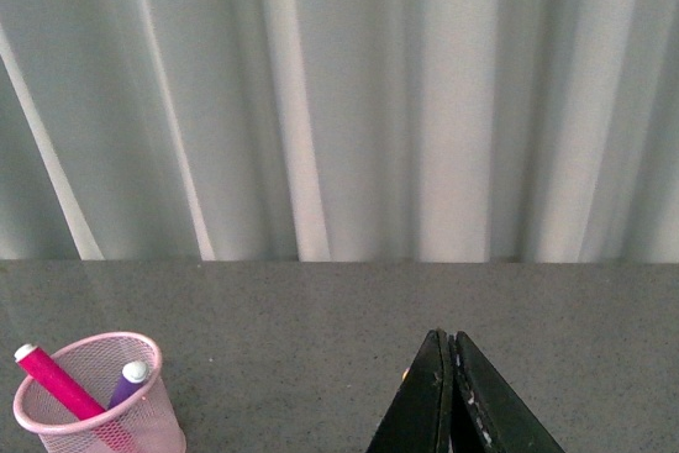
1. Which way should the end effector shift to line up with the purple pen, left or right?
left
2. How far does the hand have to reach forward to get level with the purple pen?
about 5.8 in
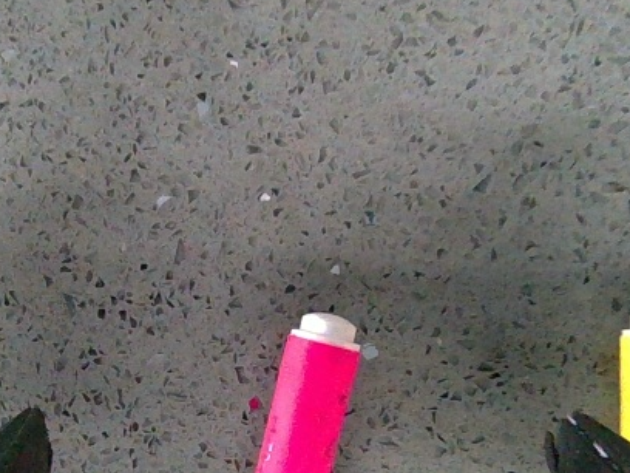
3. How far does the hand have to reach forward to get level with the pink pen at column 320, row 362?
about 1.1 in
